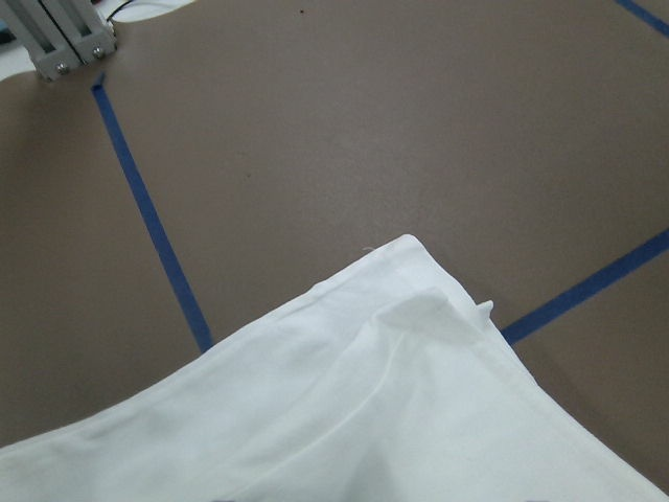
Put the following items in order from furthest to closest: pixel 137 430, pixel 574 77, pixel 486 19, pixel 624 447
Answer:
pixel 486 19 > pixel 574 77 > pixel 137 430 > pixel 624 447

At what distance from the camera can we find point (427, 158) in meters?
0.333

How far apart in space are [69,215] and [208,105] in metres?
0.133

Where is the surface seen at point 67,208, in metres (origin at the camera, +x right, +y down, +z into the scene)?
(-0.195, -0.030, 0.351)

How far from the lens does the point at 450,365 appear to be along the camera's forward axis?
0.260m

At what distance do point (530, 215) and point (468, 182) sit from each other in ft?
0.146

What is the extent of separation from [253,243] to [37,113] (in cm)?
23.9

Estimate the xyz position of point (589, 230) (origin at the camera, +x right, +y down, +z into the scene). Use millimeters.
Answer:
(153, -11, 292)

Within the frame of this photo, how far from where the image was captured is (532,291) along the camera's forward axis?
27.9cm

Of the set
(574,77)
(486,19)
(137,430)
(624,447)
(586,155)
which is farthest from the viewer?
(486,19)

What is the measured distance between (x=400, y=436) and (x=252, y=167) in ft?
0.678

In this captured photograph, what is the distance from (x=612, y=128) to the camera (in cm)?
32.6

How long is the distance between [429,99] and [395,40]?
7.1 cm

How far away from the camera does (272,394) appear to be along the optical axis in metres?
0.266

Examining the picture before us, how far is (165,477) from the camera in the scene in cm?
25.2

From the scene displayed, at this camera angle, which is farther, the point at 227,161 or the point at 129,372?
the point at 227,161

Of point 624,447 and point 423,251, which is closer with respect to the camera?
point 624,447

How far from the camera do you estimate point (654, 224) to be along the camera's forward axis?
289mm

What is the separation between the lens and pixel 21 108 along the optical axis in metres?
0.408

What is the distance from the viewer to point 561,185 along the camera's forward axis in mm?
310

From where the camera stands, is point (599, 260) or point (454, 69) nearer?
point (599, 260)

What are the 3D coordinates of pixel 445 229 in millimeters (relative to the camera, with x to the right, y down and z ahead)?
(69, -13, 305)

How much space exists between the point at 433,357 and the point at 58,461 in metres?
0.213
